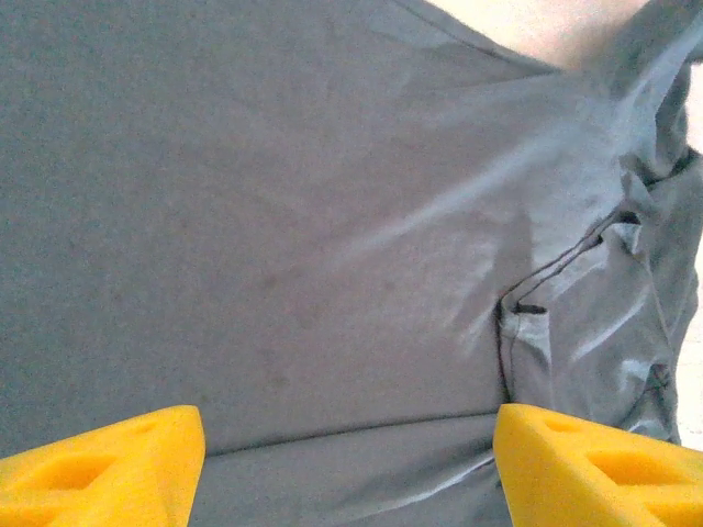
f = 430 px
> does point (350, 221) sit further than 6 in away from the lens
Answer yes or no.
Yes
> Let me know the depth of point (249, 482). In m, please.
Roughly 0.228 m.
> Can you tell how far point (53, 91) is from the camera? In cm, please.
Point (53, 91) sits about 18.0 cm away.
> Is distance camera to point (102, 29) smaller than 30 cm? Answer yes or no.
Yes
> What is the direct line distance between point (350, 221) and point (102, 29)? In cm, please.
approx 15.0 cm
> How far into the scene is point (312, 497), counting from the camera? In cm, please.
Around 24.7 cm.
